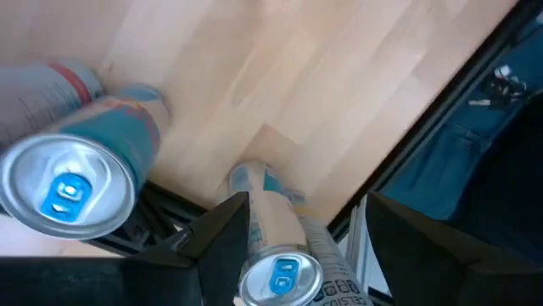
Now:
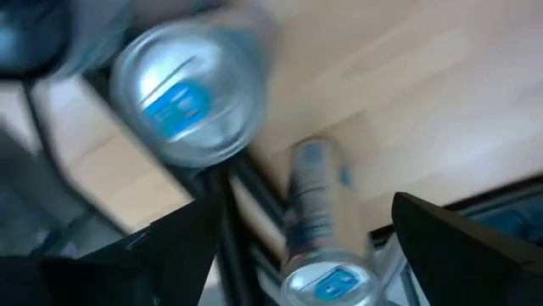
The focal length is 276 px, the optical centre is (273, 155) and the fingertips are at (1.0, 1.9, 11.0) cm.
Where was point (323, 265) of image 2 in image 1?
[265, 261]
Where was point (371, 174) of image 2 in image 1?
[302, 170]
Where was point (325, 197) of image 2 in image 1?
[254, 207]
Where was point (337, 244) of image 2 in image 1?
[268, 242]
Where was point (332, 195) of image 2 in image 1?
[259, 203]
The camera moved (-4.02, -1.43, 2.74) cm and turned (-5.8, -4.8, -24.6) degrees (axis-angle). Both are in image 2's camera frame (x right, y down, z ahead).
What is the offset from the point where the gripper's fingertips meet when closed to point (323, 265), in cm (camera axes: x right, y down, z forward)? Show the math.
In image 1: (265, 261)
Lens distortion: small
Corrected for the turn = (265, 261) rotated by (5.8, 4.8, 24.6) degrees = (251, 223)
Disparity in x = 251 - 323 = -72 px
Pixels from centre = 251 - 273 = -22 px
Depth = (focal length · move right - pixels from centre · move ahead) / disparity = (276 · (-4.02) - (-22) · 2.74) / (-72) = (-1109.52 - (-60.28)) / (-72) = -1049.24 / (-72) = 14.6 cm
Right of the camera = (x - centre x) · depth / focal length = (323 - 273) · 14.6 / 276 = 2.6 cm
Down from the camera = (y - centre y) · depth / focal length = (265 - 155) · 14.6 / 276 = 5.8 cm
From the fingertips = (right, down, depth) - fingertips = (2.6, 5.8, 14.6) - (1.0, 1.9, 11.0) = (1.6, 3.9, 3.6) cm
Would the fingertips close on that exact spot? no
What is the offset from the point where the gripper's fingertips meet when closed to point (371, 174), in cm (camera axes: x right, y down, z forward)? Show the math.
In image 1: (302, 170)
Lens distortion: small
Corrected for the turn = (302, 170) rotated by (5.8, 4.8, 24.6) degrees = (322, 159)
Disparity in x = 322 - 371 = -49 px
Pixels from centre = 322 - 273 = 49 px
Depth = (focal length · move right - pixels from centre · move ahead) / disparity = (276 · (-4.02) - 49 · 2.74) / (-49) = (-1109.52 - 134.26) / (-49) = -1243.78 / (-49) = 25.4 cm
Right of the camera = (x - centre x) · depth / focal length = (371 - 273) · 25.4 / 276 = 9.0 cm
Down from the camera = (y - centre y) · depth / focal length = (174 - 155) · 25.4 / 276 = 1.7 cm
From the fingertips = (right, down, depth) - fingertips = (9.0, 1.7, 25.4) - (1.0, 1.9, 11.0) = (8.0, -0.2, 14.4) cm
Would the fingertips close on that exact spot? no
